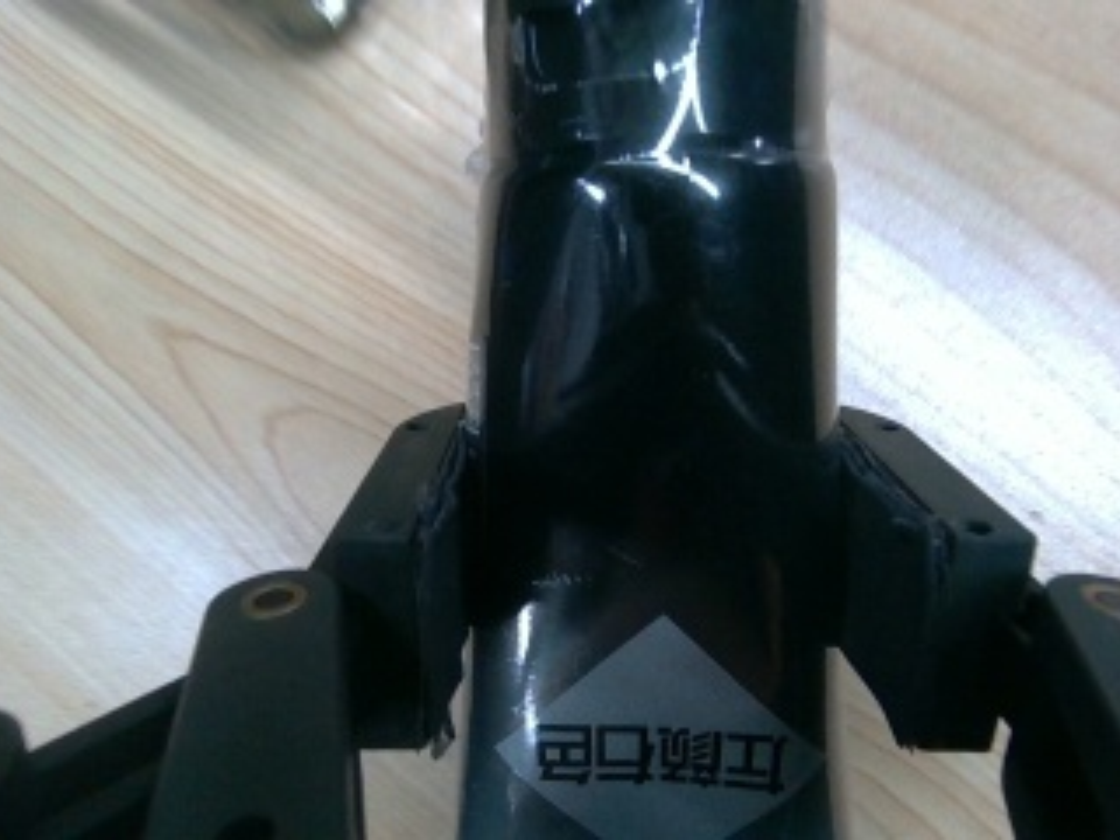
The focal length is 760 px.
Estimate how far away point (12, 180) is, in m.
0.16
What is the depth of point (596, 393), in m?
0.08
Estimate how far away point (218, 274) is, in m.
0.15
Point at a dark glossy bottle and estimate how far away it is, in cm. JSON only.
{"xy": [649, 582], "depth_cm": 7.8}
